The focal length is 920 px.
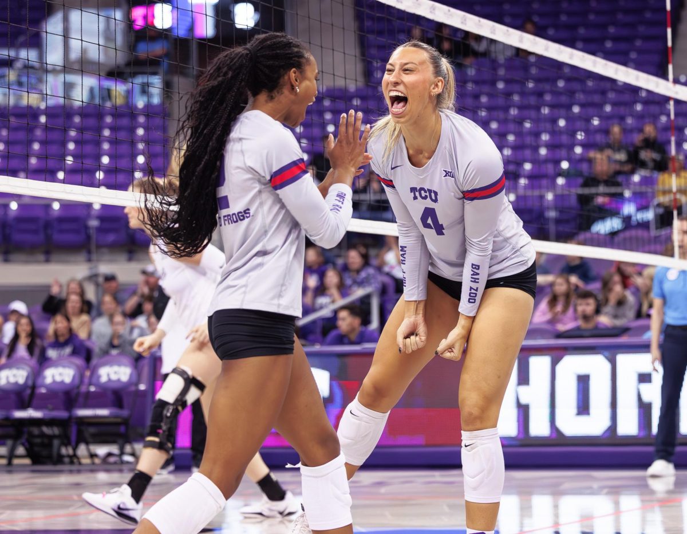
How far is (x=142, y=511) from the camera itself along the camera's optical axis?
5578 millimetres

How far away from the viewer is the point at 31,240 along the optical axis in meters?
14.1

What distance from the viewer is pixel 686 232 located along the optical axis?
7320 millimetres

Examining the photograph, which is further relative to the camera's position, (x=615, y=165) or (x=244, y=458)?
(x=615, y=165)

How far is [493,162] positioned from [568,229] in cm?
723

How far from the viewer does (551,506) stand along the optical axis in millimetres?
5699

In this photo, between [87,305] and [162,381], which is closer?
[162,381]

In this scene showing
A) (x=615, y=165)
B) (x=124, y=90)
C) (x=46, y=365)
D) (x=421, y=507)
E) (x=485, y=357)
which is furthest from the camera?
(x=124, y=90)

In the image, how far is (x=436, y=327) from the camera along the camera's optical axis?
396cm

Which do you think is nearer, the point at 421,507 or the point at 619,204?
the point at 421,507

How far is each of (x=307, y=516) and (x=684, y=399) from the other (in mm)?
5194

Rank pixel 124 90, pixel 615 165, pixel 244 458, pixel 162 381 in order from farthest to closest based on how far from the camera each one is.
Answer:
pixel 124 90, pixel 615 165, pixel 162 381, pixel 244 458

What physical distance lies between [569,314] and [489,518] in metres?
6.46

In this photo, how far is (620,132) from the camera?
13070mm

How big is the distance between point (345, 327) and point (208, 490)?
6181 millimetres

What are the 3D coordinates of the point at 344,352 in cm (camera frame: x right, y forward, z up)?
(1, 819, -75)

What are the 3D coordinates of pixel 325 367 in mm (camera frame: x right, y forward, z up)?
(-161, 8242, -897)

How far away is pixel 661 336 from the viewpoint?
26.2 ft

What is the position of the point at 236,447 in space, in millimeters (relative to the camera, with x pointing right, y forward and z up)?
(-340, 2920, -571)

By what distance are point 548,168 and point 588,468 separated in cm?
672

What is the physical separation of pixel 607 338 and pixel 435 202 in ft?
15.4

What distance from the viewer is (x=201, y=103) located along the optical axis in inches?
125

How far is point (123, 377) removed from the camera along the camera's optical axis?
955 cm
